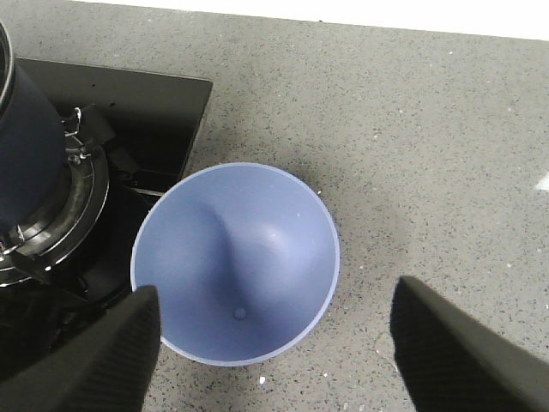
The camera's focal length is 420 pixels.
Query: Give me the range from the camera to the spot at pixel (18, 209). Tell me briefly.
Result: Maybe 315 millimeters.
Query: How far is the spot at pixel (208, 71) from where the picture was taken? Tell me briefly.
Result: 470 millimeters, roughly.
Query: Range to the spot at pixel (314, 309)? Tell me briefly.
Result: About 286 millimeters from the camera.
